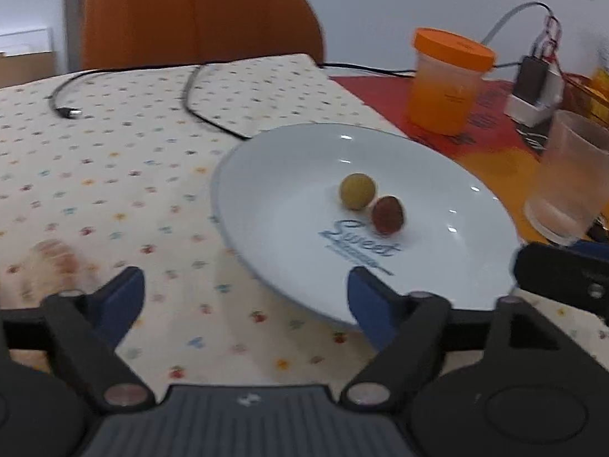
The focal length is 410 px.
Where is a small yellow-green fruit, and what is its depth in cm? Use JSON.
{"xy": [357, 191], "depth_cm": 28.9}
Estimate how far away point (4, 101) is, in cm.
41.4
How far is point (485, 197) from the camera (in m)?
0.273
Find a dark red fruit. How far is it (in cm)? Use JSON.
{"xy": [389, 214], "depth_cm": 26.9}
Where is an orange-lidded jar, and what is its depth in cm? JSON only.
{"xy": [449, 79], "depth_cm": 41.1}
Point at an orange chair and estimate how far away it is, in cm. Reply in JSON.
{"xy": [196, 4], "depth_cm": 67.4}
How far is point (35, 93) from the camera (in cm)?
43.3
